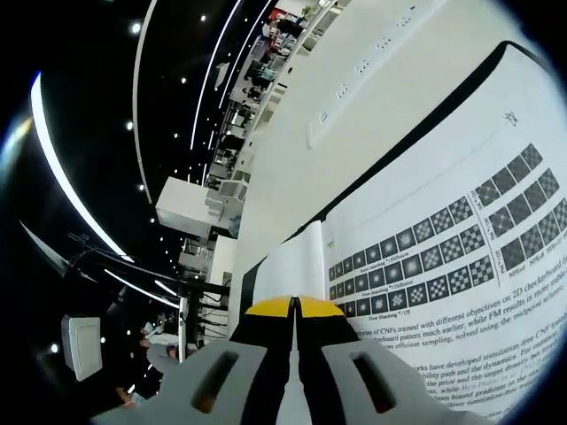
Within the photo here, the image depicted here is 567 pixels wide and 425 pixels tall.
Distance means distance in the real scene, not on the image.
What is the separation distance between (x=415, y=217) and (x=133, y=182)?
4.18 m

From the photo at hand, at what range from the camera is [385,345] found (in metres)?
0.06

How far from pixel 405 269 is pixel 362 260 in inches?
0.99

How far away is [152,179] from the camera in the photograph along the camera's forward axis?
3424mm

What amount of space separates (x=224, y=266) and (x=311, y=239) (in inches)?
75.14

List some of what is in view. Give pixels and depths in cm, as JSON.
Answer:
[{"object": "printed page", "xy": [443, 239], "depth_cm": 5.1}]

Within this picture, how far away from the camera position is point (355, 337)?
65mm

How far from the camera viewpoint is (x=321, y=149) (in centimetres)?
19.8

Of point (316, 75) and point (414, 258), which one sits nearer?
point (414, 258)

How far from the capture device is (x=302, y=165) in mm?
238

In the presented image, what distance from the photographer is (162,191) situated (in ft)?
12.74

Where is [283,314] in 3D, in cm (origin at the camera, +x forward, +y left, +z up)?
(8.2, 0.4, -4.8)

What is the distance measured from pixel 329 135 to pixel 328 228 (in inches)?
4.65

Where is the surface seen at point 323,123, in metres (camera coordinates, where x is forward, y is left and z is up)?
(0.210, -0.041, 0.117)

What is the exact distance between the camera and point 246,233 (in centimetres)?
47.4

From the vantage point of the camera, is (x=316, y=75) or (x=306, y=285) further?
(x=316, y=75)

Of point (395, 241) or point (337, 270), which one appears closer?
point (395, 241)

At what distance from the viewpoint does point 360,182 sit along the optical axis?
122mm
